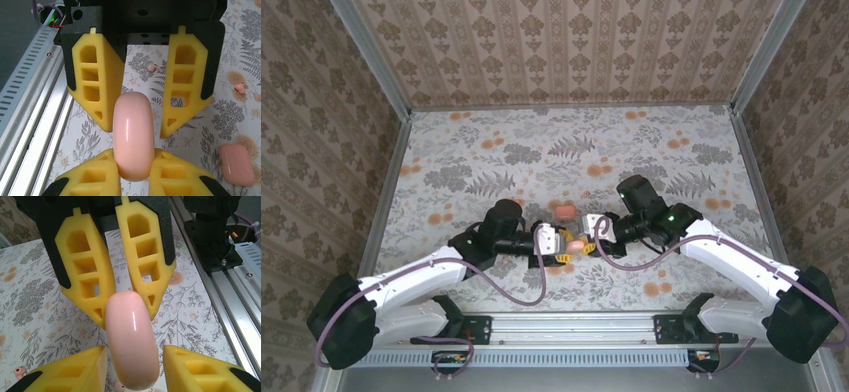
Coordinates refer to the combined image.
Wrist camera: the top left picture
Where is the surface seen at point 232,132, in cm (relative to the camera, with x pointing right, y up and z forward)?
(18.0, -6.3, 28.2)

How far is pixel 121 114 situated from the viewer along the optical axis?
3.11 inches

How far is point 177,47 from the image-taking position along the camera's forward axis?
3.27 inches

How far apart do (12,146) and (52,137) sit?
59mm

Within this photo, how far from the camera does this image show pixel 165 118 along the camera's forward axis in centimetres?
9.3

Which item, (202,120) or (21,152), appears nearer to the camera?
(21,152)

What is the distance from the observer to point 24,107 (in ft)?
0.899

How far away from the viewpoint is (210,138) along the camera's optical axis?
0.274m

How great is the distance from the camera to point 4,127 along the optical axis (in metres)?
0.255

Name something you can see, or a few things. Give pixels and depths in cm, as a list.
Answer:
- charging case [133,135]: 7.5 cm
- earbuds [155,67]: 32.7 cm

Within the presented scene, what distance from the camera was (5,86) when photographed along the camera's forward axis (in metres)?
0.289

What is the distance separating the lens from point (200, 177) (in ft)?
0.204

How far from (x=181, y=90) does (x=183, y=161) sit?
3.6 cm

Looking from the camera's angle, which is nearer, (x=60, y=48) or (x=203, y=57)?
(x=203, y=57)

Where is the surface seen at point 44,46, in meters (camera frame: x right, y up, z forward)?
(-0.189, 0.110, 0.340)

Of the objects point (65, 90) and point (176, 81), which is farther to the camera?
point (65, 90)

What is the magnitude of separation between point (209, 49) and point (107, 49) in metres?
0.057

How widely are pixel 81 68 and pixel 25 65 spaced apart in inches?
11.35
